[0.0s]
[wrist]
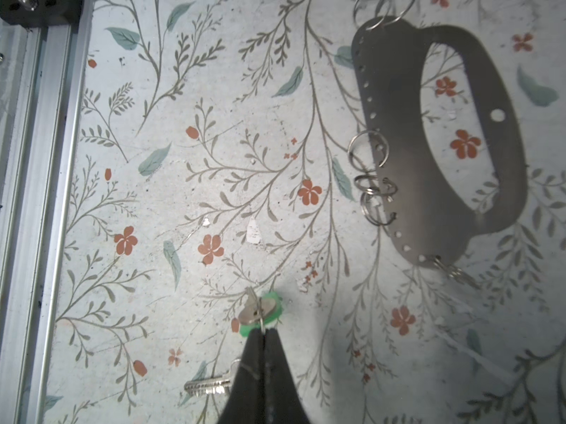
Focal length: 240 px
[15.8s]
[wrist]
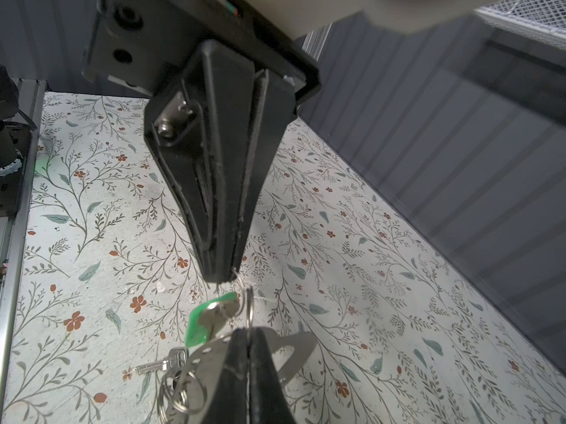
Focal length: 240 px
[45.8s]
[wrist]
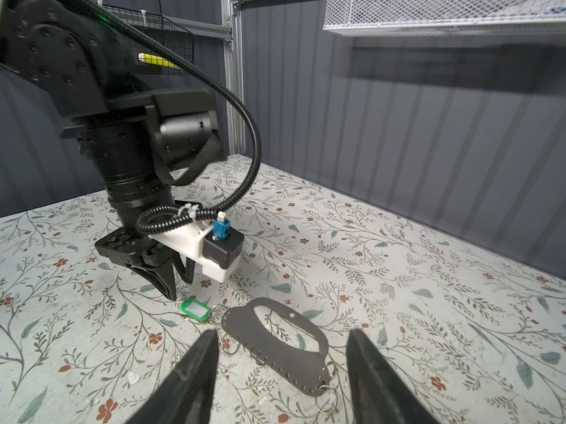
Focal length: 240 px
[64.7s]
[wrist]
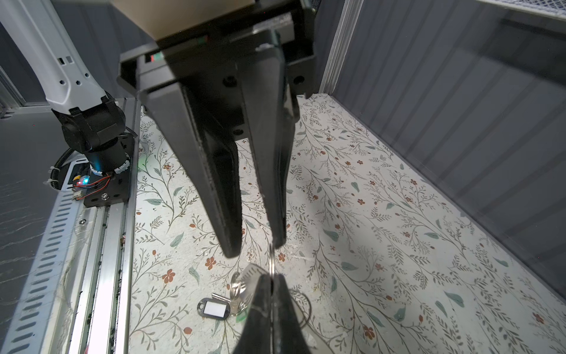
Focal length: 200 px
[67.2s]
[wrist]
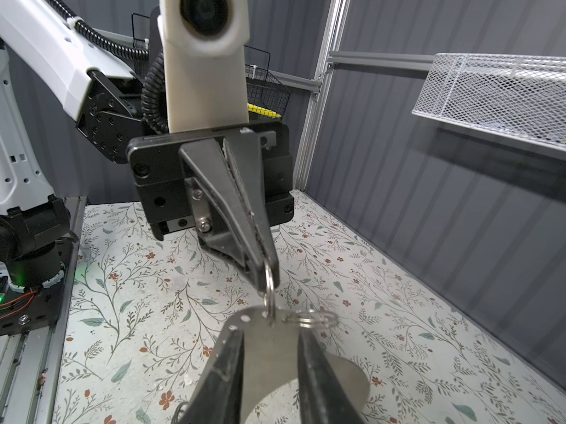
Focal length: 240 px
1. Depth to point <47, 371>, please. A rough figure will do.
about 30 cm
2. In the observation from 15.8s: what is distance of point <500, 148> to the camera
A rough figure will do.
about 51 cm
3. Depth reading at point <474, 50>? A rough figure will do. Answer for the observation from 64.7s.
about 45 cm
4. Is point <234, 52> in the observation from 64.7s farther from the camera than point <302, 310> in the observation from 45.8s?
no
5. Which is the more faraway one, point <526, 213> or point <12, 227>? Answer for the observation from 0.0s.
point <12, 227>
